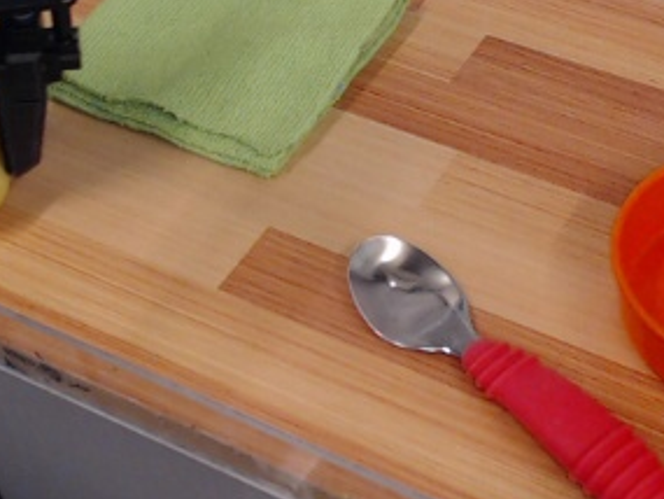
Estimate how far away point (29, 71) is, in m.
0.443
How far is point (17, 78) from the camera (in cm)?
44.4
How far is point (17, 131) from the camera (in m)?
0.459
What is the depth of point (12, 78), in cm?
44.4
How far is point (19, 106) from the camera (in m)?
0.451
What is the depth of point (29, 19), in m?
0.448
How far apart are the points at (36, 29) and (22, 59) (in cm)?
1.1
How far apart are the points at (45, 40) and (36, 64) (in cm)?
1.2
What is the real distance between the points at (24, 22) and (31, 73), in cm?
1.7
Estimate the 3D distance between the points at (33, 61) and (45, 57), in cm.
1.1
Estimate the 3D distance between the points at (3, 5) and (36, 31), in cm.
1.5
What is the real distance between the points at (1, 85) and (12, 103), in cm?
0.8
